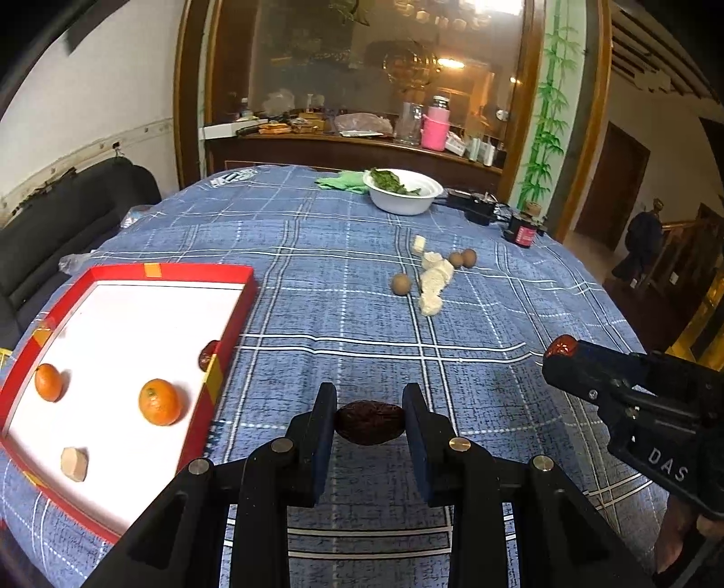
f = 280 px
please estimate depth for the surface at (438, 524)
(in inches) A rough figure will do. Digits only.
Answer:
5
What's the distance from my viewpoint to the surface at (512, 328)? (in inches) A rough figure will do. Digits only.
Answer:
11
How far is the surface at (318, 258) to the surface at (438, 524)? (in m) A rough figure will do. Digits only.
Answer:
0.30
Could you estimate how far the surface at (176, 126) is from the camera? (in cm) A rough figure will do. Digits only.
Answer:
87
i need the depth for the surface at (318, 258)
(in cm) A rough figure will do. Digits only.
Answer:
33
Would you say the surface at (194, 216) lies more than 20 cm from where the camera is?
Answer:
Yes
